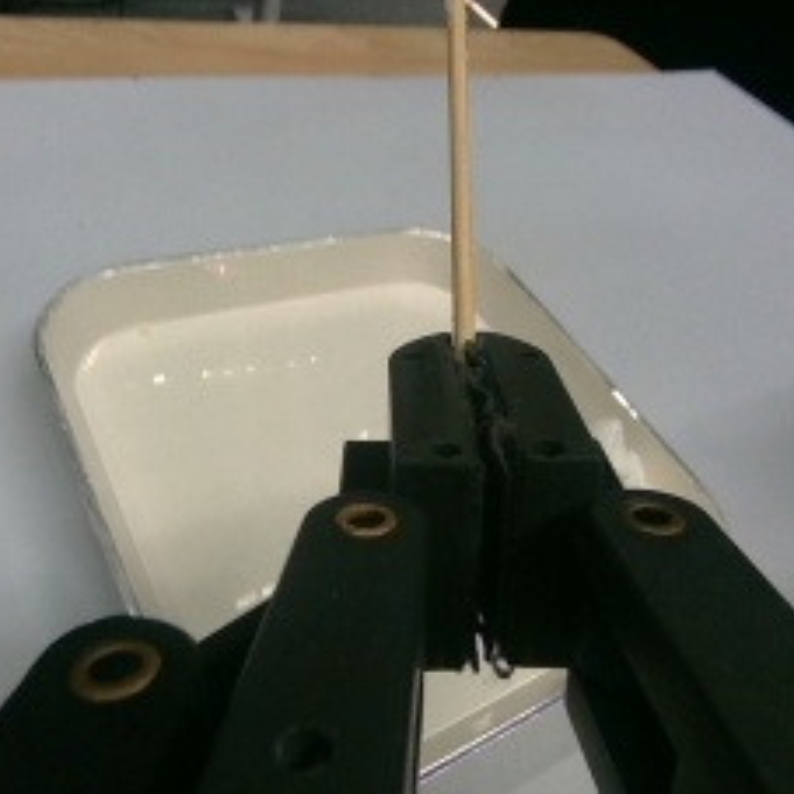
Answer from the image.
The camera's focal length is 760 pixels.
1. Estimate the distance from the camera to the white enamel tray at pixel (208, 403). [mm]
208 millimetres
